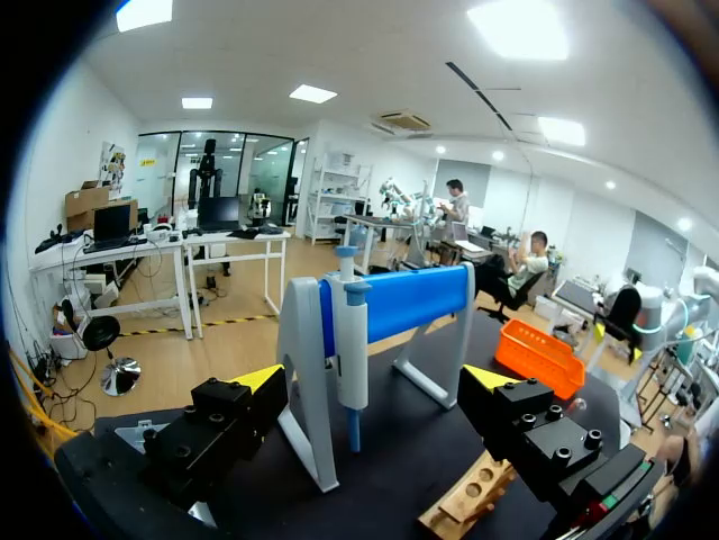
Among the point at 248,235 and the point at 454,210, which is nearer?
the point at 248,235

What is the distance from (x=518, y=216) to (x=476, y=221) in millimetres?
1107

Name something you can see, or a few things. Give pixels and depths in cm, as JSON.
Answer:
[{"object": "blue stand", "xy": [393, 305], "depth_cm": 25.6}, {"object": "pipette", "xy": [354, 350], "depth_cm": 18.9}]

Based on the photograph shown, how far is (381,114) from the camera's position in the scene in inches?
131.46

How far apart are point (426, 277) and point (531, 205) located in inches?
216.51

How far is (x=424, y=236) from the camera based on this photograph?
119.21 inches

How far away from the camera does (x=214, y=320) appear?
1681 mm

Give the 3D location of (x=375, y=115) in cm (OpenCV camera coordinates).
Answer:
(7.4, -292.7, 346.4)

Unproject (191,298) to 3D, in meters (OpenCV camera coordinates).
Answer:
(-1.681, 0.158, 1.764)

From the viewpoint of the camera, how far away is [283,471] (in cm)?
23.7

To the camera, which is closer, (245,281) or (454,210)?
(245,281)

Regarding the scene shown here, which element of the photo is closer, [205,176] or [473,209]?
[205,176]

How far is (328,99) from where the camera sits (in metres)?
2.90

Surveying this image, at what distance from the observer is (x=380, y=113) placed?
130.68 inches

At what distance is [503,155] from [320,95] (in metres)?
3.51

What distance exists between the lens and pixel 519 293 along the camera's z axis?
2140mm

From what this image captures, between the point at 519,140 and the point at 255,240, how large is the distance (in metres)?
4.02

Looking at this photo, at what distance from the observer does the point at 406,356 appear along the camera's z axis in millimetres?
495
